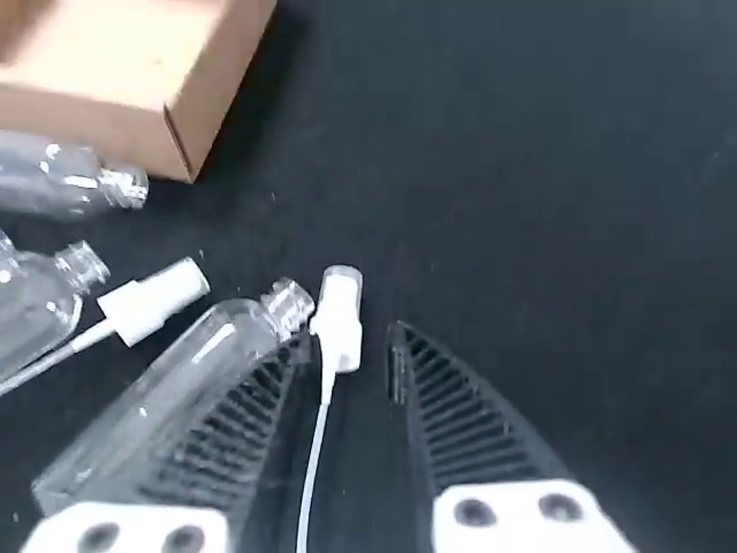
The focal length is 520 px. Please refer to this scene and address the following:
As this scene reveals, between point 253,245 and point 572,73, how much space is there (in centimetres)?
19.7

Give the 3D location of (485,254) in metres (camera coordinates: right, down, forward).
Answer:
(0.048, -0.010, 0.234)

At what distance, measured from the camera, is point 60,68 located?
278 millimetres

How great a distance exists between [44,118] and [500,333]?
223 mm

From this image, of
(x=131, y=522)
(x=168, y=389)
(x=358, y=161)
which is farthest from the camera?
(x=358, y=161)

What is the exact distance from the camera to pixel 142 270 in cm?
22.5

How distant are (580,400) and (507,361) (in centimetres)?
3.2

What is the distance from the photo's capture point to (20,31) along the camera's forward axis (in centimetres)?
28.5

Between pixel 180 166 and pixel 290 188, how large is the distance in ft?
0.163

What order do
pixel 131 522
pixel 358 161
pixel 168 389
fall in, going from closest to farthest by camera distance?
pixel 131 522, pixel 168 389, pixel 358 161

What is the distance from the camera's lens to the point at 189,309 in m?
0.218

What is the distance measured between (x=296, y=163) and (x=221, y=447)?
0.181 meters

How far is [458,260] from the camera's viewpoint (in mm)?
232

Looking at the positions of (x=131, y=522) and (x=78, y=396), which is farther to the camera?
(x=78, y=396)

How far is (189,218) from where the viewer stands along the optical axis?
0.779 feet

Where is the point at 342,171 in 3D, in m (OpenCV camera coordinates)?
(-0.017, -0.051, 0.252)

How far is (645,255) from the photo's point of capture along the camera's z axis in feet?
0.781

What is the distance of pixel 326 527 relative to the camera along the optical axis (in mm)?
186

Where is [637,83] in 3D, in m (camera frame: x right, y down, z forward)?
(0.141, -0.105, 0.284)

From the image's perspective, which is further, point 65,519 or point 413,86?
point 413,86

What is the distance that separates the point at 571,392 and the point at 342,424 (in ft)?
0.303

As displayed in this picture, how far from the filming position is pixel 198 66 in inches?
8.88

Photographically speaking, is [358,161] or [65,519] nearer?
[65,519]
